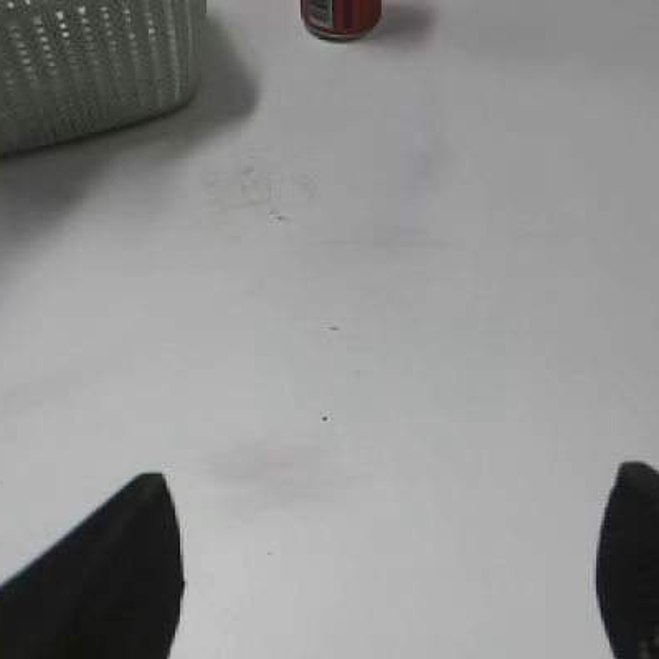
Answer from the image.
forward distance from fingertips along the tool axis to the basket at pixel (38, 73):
35 cm
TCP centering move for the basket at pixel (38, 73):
18 cm left, 4 cm up
